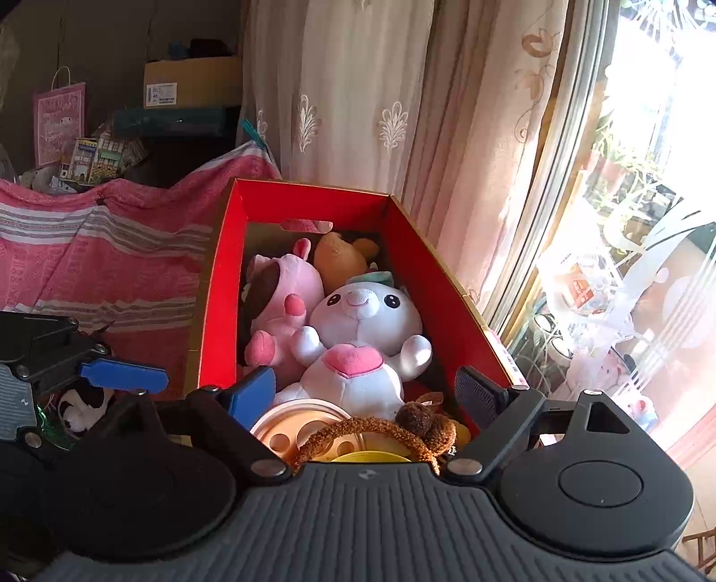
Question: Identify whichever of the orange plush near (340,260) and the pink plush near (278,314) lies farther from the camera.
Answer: Of the two, the orange plush near (340,260) and the pink plush near (278,314), the farther is the orange plush.

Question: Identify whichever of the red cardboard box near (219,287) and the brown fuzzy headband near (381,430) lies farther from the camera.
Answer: Of the two, the red cardboard box near (219,287) and the brown fuzzy headband near (381,430), the farther is the red cardboard box.

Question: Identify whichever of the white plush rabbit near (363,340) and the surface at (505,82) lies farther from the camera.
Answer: Of the two, the white plush rabbit near (363,340) and the surface at (505,82), the farther is the surface at (505,82).

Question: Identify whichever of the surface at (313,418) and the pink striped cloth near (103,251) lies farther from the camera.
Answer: Of the two, the surface at (313,418) and the pink striped cloth near (103,251), the farther is the pink striped cloth near (103,251).

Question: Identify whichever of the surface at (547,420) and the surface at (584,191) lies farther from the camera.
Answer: Of the two, the surface at (547,420) and the surface at (584,191), the farther is the surface at (584,191).

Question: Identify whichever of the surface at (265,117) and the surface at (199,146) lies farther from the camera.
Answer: Of the two, the surface at (265,117) and the surface at (199,146), the farther is the surface at (199,146).

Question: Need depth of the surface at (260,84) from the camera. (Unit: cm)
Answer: Measured from the camera, the surface at (260,84) is 51.7 centimetres away.

